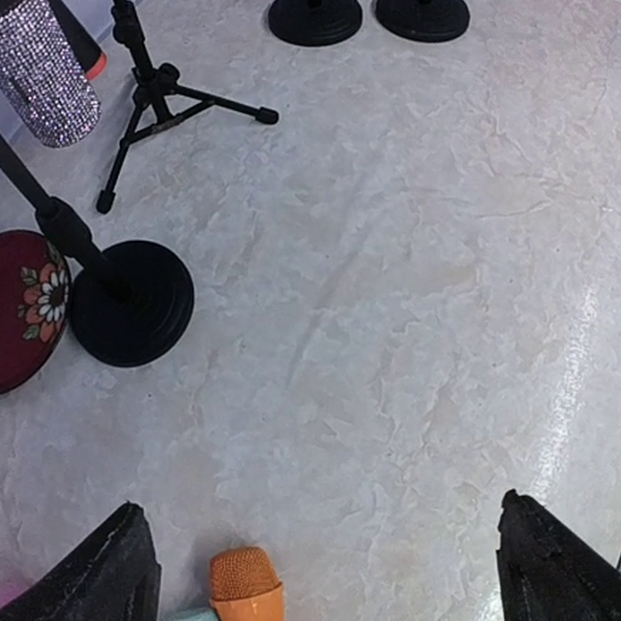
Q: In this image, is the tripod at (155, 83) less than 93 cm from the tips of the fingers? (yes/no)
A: Yes.
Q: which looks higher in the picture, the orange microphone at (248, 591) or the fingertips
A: In the picture, the fingertips appear higher than the orange microphone at (248, 591).
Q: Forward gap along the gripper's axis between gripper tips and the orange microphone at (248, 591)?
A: It's 9.6 cm.
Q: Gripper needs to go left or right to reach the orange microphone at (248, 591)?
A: Left.
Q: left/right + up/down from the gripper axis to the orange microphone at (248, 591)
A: Shift 4.6 cm to the left and 20.7 cm down.
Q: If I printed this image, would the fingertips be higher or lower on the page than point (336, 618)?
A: The fingertips are higher in the image.
